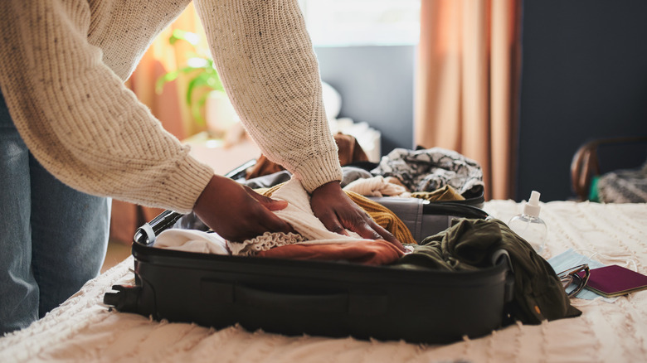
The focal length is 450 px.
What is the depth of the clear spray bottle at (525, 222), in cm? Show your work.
Opposite edges: (539, 192), (511, 229)
Physical size ≈ 9.6 cm
Size in pixels = √((539 − 511)² + (229 − 192)²) = 46 px
Distance from the camera = focal length × physical size ÷ size in pixels = 450 × 9.6 ÷ 46 = 93.9 cm
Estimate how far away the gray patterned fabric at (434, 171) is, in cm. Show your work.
Opposite edges: (370, 171), (482, 178)
Physical size ≈ 29.6 cm
Size in pixels = √((482 − 370)² + (178 − 171)²) = 112 px
Distance from the camera = focal length × physical size ÷ size in pixels = 450 × 29.6 ÷ 112 = 118.9 cm
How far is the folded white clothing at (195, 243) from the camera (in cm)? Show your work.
Opposite edges: (153, 242), (227, 248)
Physical size ≈ 10.7 cm
Size in pixels = √((227 − 153)² + (248 − 242)²) = 74 px
Distance from the camera = focal length × physical size ÷ size in pixels = 450 × 10.7 ÷ 74 = 65.1 cm
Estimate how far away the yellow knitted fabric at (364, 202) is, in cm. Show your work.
Opposite edges: (262, 189), (416, 242)
Physical size ≈ 31.6 cm
Size in pixels = √((416 − 262)² + (242 − 189)²) = 163 px
Distance from the camera = focal length × physical size ÷ size in pixels = 450 × 31.6 ÷ 163 = 87.2 cm
